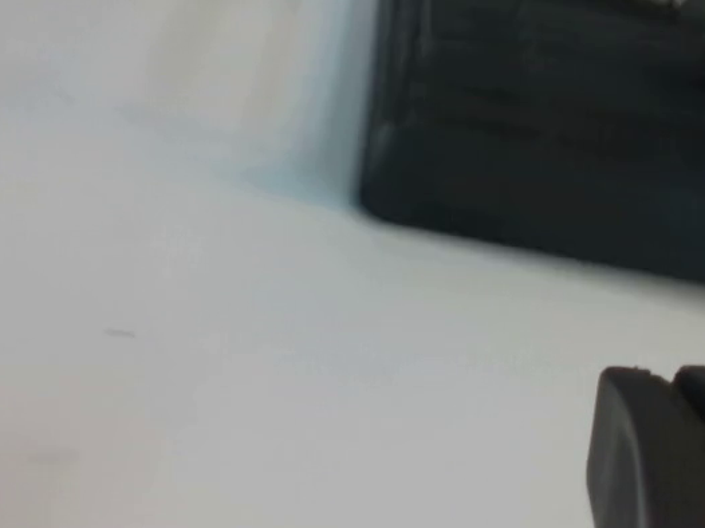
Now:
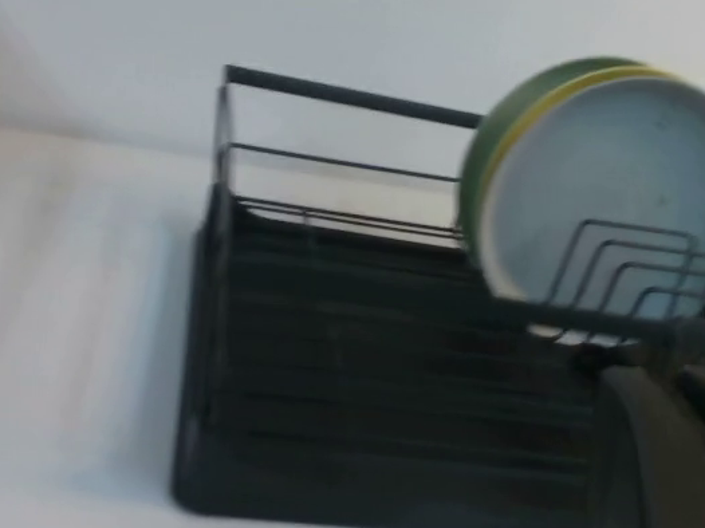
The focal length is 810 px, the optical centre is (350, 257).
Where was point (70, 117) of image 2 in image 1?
out of view
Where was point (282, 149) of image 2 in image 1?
out of view
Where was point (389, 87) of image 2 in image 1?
out of view
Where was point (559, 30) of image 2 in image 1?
out of view
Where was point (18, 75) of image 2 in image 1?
out of view
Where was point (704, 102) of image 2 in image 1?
out of view
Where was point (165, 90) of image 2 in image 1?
out of view
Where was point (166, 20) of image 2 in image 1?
out of view
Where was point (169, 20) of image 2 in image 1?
out of view
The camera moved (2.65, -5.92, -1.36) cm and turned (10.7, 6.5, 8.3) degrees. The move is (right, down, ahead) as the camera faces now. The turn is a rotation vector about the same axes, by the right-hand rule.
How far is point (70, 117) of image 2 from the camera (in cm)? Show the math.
Same point in image 1: out of view, so can't triangulate
Estimated depth ≈ 68.9 cm
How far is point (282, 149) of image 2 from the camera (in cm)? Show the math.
Same point in image 1: out of view, so can't triangulate
Estimated depth ≈ 74.7 cm
